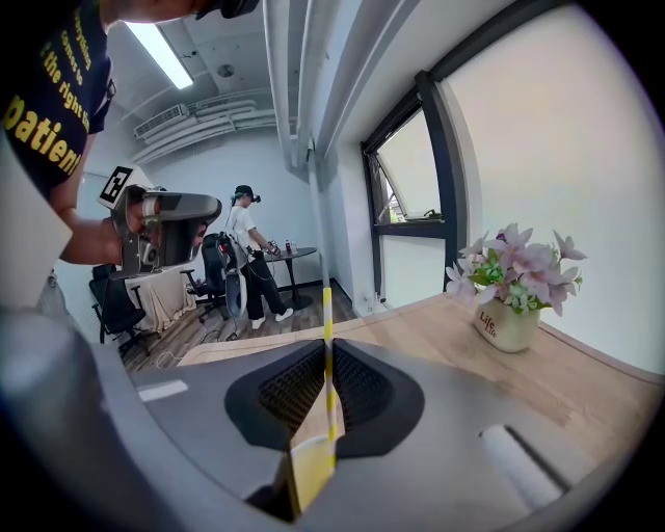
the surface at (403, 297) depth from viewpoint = 4.3 feet
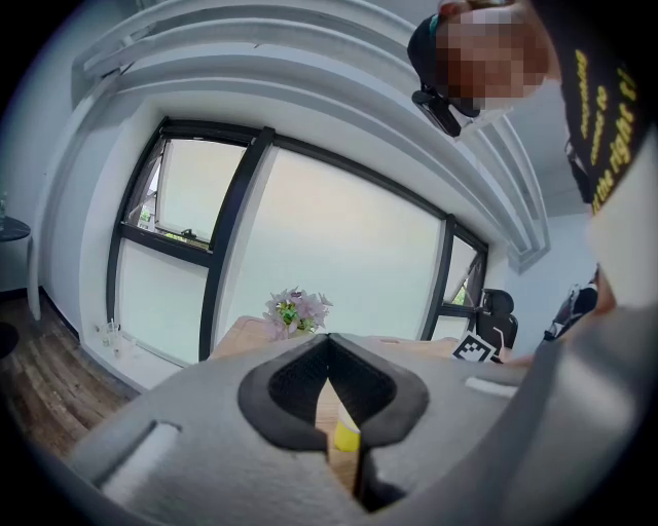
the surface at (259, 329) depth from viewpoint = 1.6 feet
